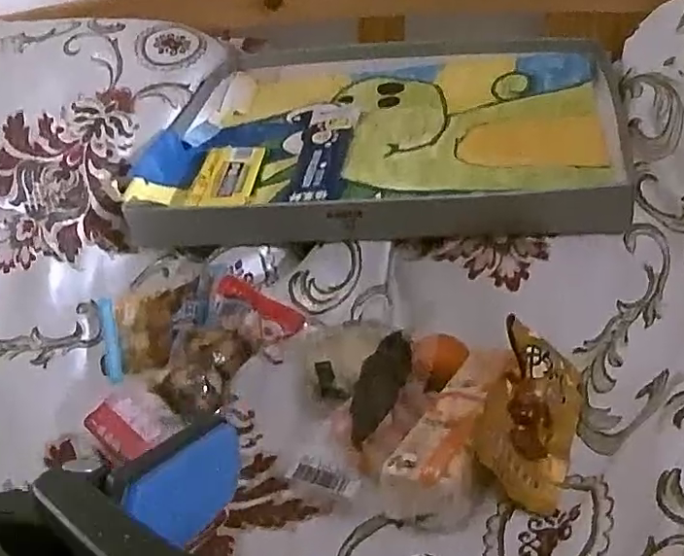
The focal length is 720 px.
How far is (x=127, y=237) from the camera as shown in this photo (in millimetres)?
546

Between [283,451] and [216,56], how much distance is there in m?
0.42

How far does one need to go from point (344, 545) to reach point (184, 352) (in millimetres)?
160

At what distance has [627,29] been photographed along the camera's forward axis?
64.2cm

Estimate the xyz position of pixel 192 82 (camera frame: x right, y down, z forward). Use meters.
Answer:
(-0.139, -0.174, 0.637)

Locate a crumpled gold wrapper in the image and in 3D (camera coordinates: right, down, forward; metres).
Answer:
(532,416), at (0.090, 0.067, 0.338)

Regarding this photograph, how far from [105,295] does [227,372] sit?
15.2 centimetres

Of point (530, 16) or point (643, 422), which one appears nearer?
point (643, 422)

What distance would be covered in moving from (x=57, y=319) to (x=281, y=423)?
0.18 metres

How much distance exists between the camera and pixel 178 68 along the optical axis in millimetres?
637

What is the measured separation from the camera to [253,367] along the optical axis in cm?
43.5

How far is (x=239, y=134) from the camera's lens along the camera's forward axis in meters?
0.62

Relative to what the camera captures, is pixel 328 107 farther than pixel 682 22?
Yes

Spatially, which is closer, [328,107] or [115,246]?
[115,246]

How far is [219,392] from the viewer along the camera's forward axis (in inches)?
16.05

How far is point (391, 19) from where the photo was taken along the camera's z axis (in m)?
0.69

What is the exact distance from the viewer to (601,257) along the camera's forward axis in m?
0.44

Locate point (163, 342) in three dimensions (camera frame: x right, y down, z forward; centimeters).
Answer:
(-11.3, 4.1, 45.0)
